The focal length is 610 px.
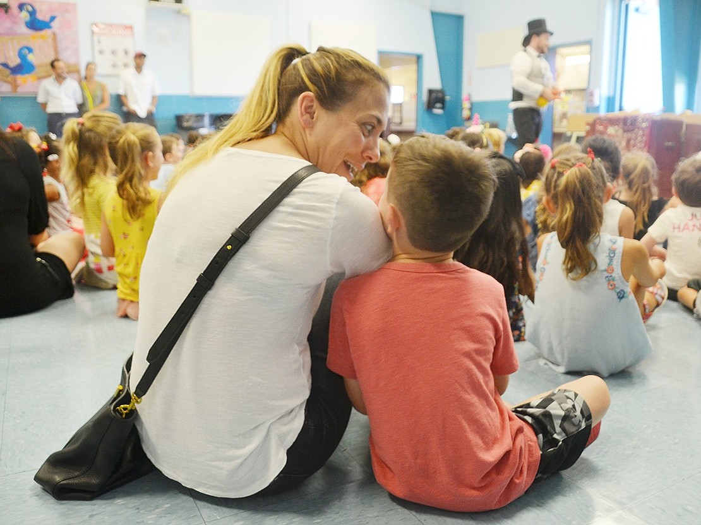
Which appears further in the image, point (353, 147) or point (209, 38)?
point (209, 38)

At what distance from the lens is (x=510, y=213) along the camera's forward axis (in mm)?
2264

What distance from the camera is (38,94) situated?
829 cm

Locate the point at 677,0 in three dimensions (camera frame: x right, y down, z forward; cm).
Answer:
(416, -333, 776)

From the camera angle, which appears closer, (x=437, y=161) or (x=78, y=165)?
(x=437, y=161)

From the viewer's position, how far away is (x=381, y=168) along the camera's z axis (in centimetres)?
245

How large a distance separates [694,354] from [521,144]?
3764 mm

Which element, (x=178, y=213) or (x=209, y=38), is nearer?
(x=178, y=213)

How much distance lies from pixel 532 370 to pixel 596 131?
4237 mm

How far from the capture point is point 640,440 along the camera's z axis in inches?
69.7

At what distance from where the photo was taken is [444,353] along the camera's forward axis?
1300 mm

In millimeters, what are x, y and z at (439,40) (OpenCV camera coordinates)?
(1743, -4331, 11906)

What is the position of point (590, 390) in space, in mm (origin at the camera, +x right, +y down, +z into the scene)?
(627, 336, 1596)

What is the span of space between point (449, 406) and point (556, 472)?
49cm

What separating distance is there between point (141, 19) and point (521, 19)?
6.24 meters

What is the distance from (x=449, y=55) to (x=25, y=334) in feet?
35.6

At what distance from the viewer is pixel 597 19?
9070 millimetres

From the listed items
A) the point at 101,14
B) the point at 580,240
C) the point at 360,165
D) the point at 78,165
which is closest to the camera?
the point at 360,165

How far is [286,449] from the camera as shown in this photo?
138 centimetres

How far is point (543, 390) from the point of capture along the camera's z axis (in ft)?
7.04

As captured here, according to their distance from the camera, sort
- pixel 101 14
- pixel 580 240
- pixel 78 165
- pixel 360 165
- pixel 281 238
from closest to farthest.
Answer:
pixel 281 238 < pixel 360 165 < pixel 580 240 < pixel 78 165 < pixel 101 14

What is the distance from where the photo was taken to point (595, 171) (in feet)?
7.41

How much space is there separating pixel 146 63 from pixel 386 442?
8.90 m
